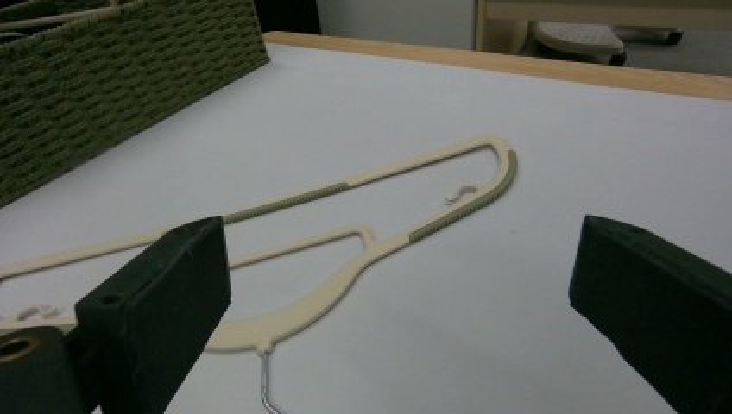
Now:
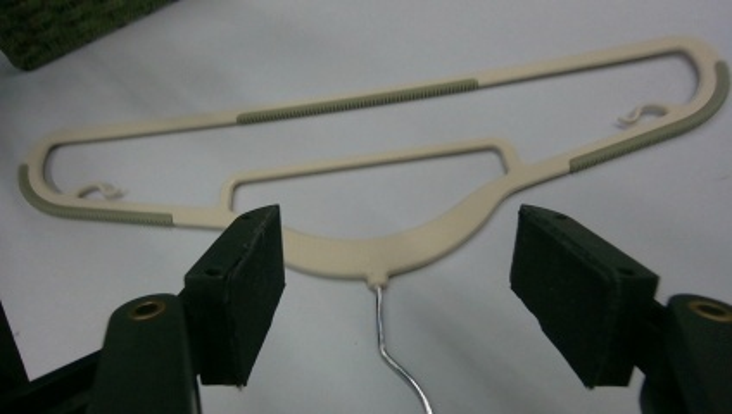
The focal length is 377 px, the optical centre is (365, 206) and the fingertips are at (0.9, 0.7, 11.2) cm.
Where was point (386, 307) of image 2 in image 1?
[270, 370]
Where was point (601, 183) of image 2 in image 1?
[432, 248]
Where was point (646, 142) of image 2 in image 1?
[463, 213]
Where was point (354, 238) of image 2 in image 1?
[249, 317]
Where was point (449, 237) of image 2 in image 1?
[320, 304]
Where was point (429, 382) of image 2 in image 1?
out of view
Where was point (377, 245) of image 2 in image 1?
[265, 319]
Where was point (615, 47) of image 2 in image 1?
[446, 146]
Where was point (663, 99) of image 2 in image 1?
[476, 180]
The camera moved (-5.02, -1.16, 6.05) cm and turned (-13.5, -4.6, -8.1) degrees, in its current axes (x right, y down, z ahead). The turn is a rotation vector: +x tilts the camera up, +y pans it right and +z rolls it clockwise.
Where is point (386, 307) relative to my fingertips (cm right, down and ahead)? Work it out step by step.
Match in image 1: (270, 370)
Lens distortion: small
Without the rotation = (270, 370) rotated by (13.5, 4.6, 8.1) degrees = (292, 259)
Parallax in x = 292 - 386 = -94 px
Pixels from centre = 292 - 365 = -73 px
Depth = (focal length * move right - pixels from centre * move ahead) / parallax = (377 * (-5.02) - (-73) * 6.05) / (-94) = (-1892.54 - (-441.65)) / (-94) = -1450.89 / (-94) = 15.4 cm
Right of the camera = (x - centre x) * depth / focal length = (386 - 365) * 15.4 / 377 = 0.9 cm
Down from the camera = (y - centre y) * depth / focal length = (307 - 206) * 15.4 / 377 = 4.1 cm
From the fingertips = (right, down, depth) - fingertips = (0.9, 4.1, 15.4) - (0.9, 0.7, 11.2) = (0.0, 3.4, 4.2) cm
Between the fingers? no
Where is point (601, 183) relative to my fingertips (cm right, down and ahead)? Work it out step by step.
Match in image 1: (432, 248)
Lens distortion: small
Without the rotation = (432, 248) rotated by (13.5, 4.6, 8.1) degrees = (463, 170)
Parallax in x = 463 - 601 = -138 px
Pixels from centre = 463 - 365 = 98 px
Depth = (focal length * move right - pixels from centre * move ahead) / parallax = (377 * (-5.02) - 98 * 6.05) / (-138) = (-1892.54 - 592.9) / (-138) = -2485.44 / (-138) = 18.0 cm
Right of the camera = (x - centre x) * depth / focal length = (601 - 365) * 18.0 / 377 = 11.3 cm
Down from the camera = (y - centre y) * depth / focal length = (183 - 206) * 18.0 / 377 = -1.1 cm
From the fingertips = (right, down, depth) - fingertips = (11.3, -1.1, 18.0) - (0.9, 0.7, 11.2) = (10.4, -1.8, 6.8) cm
Between the fingers? no
